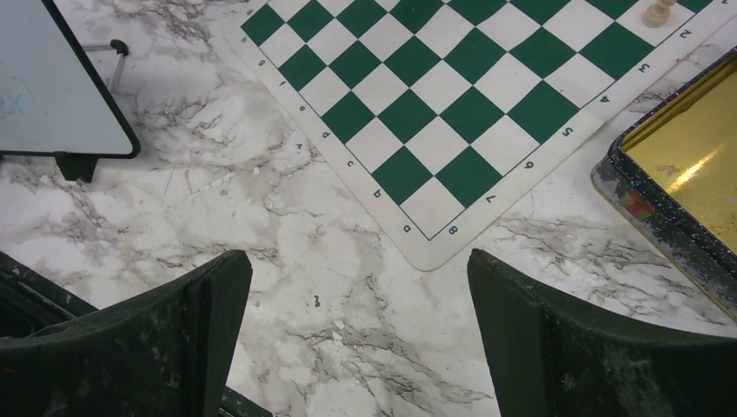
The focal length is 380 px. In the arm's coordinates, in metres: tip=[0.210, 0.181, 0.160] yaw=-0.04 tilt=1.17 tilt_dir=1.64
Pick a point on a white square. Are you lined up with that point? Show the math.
White square: pixel (505, 143)
Where the gripper would land if it went straight down: (415, 288)
Error right in the image ~ 0.075 m
Error up in the image ~ 0.107 m
Image right, in the arm's axes = (cos(yaw), sin(yaw)) = (cos(-0.04), sin(-0.04)) = (0.999, -0.040)
Image up, in the arm's axes = (-sin(yaw), cos(yaw)) = (0.040, 0.999)
Move = error right * image right + error up * image up = 0.075 * (0.999, -0.040) + 0.107 * (0.040, 0.999) = (0.079, 0.104) m
Target = tip + move = (0.210, 0.181) + (0.079, 0.104) = (0.289, 0.285) m
Length of the move = sqrt(0.079**2 + 0.104**2) = 0.131 m
Lined up (within 0.02 m)? 0.131 >= 0.02, so no
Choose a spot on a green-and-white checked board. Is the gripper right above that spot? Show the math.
Green-and-white checked board: pixel (446, 95)
Where the gripper would land if it went straight down: (415, 288)
Error right in the image ~ 0.034 m
Error up in the image ~ 0.155 m
Image right, in the arm's axes = (cos(yaw), sin(yaw)) = (cos(-0.04), sin(-0.04)) = (0.999, -0.040)
Image up, in the arm's axes = (-sin(yaw), cos(yaw)) = (0.040, 0.999)
Move = error right * image right + error up * image up = 0.034 * (0.999, -0.040) + 0.155 * (0.040, 0.999) = (0.040, 0.153) m
Target = tip + move = (0.210, 0.181) + (0.040, 0.153) = (0.250, 0.334) m
Length of the move = sqrt(0.040**2 + 0.153**2) = 0.158 m
Lined up (within 0.02 m)? 0.158 >= 0.02, so no
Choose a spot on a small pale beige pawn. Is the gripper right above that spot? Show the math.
Small pale beige pawn: pixel (651, 16)
Where the gripper would land if it went straight down: (415, 288)
Error right in the image ~ 0.188 m
Error up in the image ~ 0.194 m
Image right, in the arm's axes = (cos(yaw), sin(yaw)) = (cos(-0.04), sin(-0.04)) = (0.999, -0.040)
Image up, in the arm's axes = (-sin(yaw), cos(yaw)) = (0.040, 0.999)
Move = error right * image right + error up * image up = 0.188 * (0.999, -0.040) + 0.194 * (0.040, 0.999) = (0.196, 0.186) m
Target = tip + move = (0.210, 0.181) + (0.196, 0.186) = (0.406, 0.367) m
Length of the move = sqrt(0.196**2 + 0.186**2) = 0.270 m
Lined up (within 0.02 m)? 0.270 >= 0.02, so no
